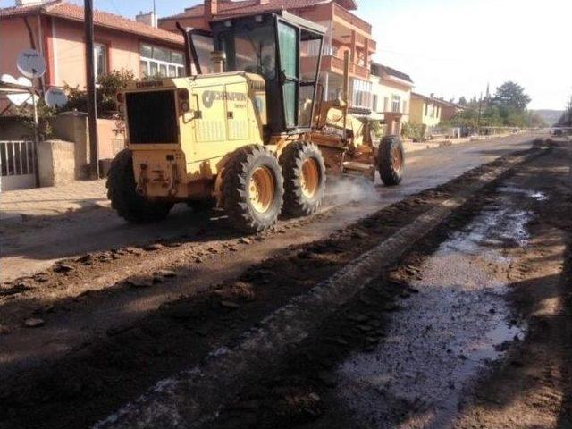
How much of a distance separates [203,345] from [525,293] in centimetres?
323

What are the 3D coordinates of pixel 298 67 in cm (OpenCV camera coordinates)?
(20, -246, 857)

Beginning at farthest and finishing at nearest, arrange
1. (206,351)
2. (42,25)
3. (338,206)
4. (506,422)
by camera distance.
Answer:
(42,25), (338,206), (206,351), (506,422)

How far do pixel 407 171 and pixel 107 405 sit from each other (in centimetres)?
1446

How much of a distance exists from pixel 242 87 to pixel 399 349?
4.88 meters

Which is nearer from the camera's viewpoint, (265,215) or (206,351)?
(206,351)

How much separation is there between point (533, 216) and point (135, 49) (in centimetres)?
1768

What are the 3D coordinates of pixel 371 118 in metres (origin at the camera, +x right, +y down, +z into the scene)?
(2.00, -2.25, 12.00)

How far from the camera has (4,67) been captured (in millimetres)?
19375

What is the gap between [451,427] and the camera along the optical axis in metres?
2.89

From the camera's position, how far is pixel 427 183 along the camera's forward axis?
42.6 feet

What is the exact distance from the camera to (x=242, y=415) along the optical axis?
9.59 feet

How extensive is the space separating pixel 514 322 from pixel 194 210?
588 cm

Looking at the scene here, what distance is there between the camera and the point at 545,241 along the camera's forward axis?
22.9 ft

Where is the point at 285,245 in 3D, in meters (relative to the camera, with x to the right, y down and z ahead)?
(-0.01, 0.40, 6.68)

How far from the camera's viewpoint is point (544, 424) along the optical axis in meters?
2.95

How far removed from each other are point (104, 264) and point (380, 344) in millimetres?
3361

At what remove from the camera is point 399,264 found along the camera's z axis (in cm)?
582

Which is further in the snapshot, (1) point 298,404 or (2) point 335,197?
(2) point 335,197

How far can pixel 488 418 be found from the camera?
9.79 feet

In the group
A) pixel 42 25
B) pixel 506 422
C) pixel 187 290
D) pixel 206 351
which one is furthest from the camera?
pixel 42 25

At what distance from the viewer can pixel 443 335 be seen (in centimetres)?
410

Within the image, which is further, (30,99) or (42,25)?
(42,25)
